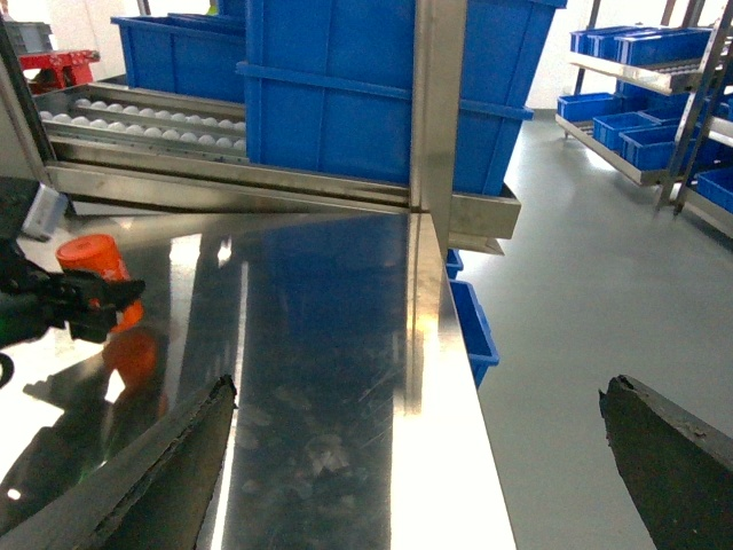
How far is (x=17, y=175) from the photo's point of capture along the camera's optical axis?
70.9 cm

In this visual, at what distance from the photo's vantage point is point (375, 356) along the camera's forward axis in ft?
1.434

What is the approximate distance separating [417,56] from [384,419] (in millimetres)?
507

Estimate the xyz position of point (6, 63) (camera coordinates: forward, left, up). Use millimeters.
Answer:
(642, 519, 313)

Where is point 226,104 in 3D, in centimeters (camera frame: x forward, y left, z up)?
(115.4, 37.7, 45.8)

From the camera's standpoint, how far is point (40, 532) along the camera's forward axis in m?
0.062

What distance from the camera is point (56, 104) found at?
101.1 cm

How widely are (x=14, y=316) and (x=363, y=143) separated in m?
0.571

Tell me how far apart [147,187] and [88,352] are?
0.387 meters

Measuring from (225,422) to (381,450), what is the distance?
0.263 meters

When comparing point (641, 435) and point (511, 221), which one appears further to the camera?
point (511, 221)

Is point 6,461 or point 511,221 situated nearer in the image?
point 6,461

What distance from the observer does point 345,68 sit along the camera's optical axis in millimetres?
727

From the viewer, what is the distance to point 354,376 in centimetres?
41.2

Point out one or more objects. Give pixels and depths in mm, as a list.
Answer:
- small blue bin (472, 327): 1232 mm
- orange bottle (94, 258): 403 mm

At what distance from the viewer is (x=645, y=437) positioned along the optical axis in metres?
0.084

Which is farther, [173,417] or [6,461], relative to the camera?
[6,461]

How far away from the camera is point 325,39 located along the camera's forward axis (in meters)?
0.708
